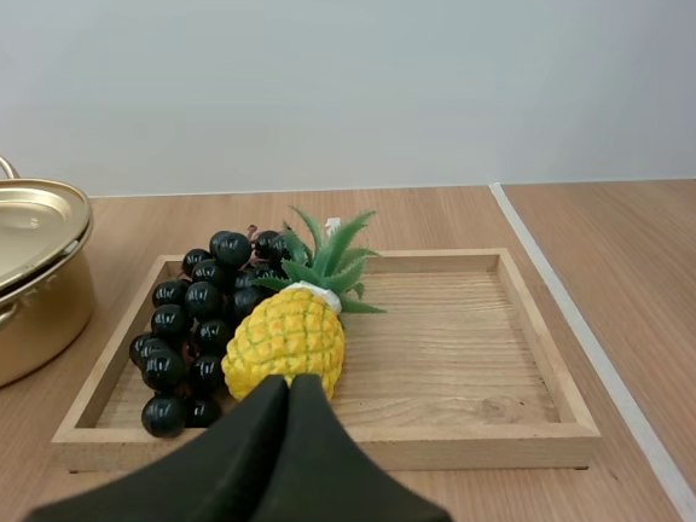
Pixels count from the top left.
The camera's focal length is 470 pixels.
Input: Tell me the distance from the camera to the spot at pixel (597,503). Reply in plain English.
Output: The z-distance from the camera to the spot at pixel (597,503) is 0.213m.
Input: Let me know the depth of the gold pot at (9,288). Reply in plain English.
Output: The distance from the camera to the gold pot at (9,288) comes out to 0.246m.
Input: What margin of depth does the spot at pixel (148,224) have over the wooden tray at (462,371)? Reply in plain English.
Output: From the viewpoint, the spot at pixel (148,224) is farther than the wooden tray at (462,371) by approximately 0.172m.
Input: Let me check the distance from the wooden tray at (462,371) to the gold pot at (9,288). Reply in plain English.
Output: A straight line from the wooden tray at (462,371) to the gold pot at (9,288) would be 0.253m long.
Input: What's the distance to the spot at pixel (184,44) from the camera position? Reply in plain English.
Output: The estimated depth of the spot at pixel (184,44) from the camera is 0.405m.
